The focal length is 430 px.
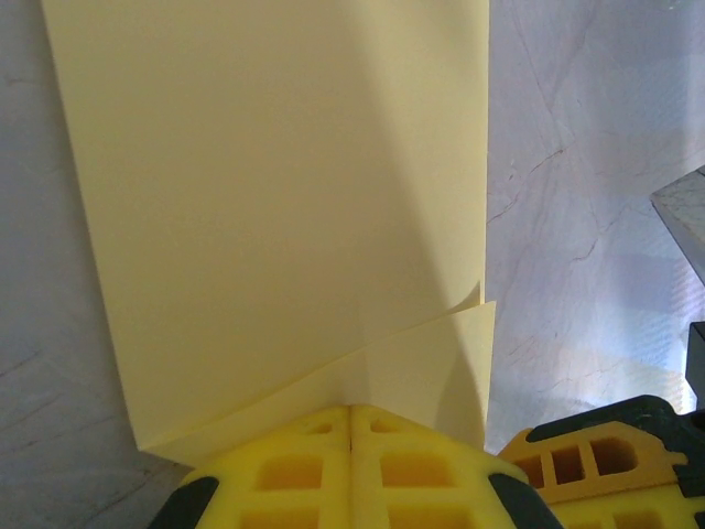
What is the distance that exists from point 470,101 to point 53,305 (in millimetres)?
105

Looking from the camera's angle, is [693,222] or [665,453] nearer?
[693,222]

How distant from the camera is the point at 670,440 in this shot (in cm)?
10.6

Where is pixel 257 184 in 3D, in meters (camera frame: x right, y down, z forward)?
(-0.016, -0.014, 0.075)

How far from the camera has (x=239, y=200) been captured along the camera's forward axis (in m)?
0.073

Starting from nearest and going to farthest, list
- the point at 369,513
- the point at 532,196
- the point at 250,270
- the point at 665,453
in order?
1. the point at 369,513
2. the point at 250,270
3. the point at 665,453
4. the point at 532,196

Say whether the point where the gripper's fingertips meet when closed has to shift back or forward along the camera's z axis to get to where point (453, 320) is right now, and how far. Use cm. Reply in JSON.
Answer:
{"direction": "forward", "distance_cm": 2.5}

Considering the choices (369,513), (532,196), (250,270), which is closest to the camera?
(369,513)

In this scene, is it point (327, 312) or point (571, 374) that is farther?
point (571, 374)

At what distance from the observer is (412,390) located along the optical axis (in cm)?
10.9

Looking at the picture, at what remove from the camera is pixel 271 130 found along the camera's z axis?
0.250 feet

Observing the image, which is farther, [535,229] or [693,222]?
[535,229]

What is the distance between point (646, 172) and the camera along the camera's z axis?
0.746ft

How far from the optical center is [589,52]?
0.163 meters

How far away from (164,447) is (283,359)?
2.5cm

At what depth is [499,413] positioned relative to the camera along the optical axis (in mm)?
145

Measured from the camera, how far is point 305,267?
3.30 inches

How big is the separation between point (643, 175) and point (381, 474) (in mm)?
233

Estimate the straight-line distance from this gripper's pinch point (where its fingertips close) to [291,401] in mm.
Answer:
17

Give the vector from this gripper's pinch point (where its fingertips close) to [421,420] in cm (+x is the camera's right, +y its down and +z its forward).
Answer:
(1.9, 0.5, 2.0)

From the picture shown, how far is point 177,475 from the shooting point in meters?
0.071

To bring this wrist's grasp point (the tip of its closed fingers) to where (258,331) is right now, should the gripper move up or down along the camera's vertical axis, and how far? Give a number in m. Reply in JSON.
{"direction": "up", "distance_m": 0.023}

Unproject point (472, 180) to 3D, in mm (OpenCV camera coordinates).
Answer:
(35, -24, 119)

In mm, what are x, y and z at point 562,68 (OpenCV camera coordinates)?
(75, -68, 149)

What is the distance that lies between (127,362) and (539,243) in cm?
13.4

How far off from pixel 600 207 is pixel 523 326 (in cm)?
7.8

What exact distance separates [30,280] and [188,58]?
3.9cm
